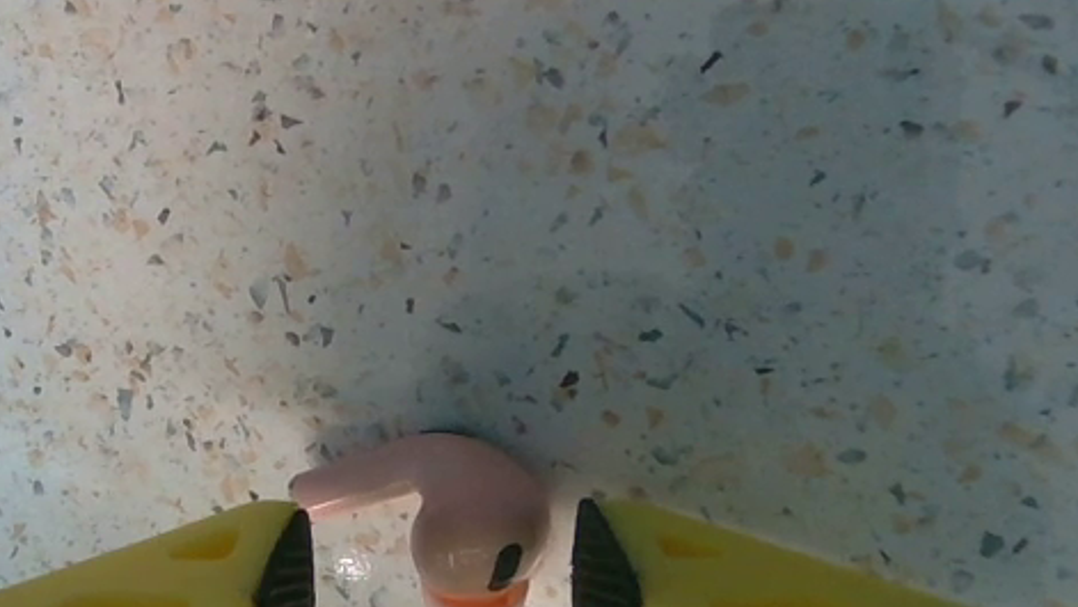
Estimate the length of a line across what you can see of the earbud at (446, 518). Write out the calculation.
Actual size ≈ 2.4 cm
Opposite edges: (371, 451), (528, 592)
Size in pixels = √((528 - 371)² + (592 - 451)²) = 211 px
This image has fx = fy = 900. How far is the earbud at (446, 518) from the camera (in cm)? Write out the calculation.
Depth = focal length · actual size / size in pixels = 900 · 2.4 / 211 = 10.2 cm
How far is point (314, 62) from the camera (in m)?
0.108
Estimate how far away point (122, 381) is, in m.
0.124
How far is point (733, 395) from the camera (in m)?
0.095
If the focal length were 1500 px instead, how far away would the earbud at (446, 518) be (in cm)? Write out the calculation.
Depth = focal length · actual size / size in pixels = 1500 · 2.4 / 211 = 17.1 cm
